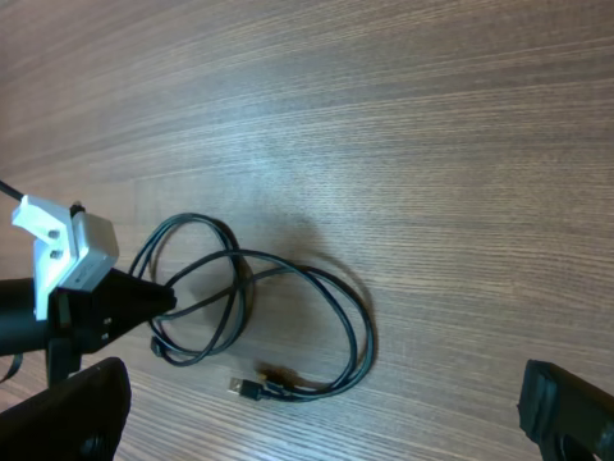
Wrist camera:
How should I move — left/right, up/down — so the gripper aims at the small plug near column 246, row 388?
left 0.081 metres, down 0.227 metres

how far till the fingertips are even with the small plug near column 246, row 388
roughly 0.220 metres

